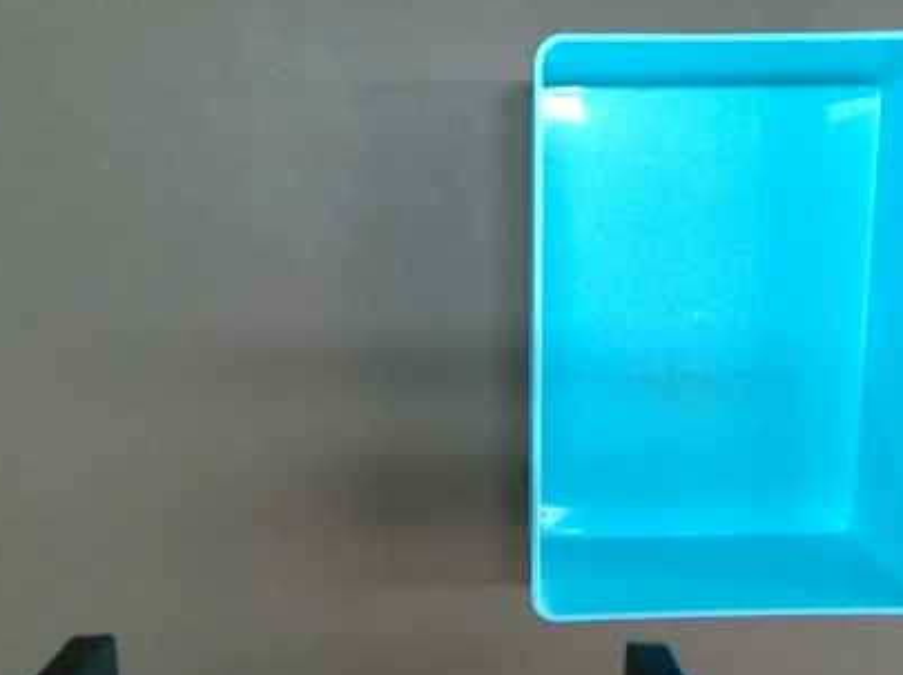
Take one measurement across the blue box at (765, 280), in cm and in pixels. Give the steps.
True size ~ 31.0 cm
Edge pixels: (765, 34), (765, 613)
Apparent size = 613 - 34 = 579 px
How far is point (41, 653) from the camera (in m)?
0.594
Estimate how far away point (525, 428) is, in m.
0.569
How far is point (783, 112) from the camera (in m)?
0.537
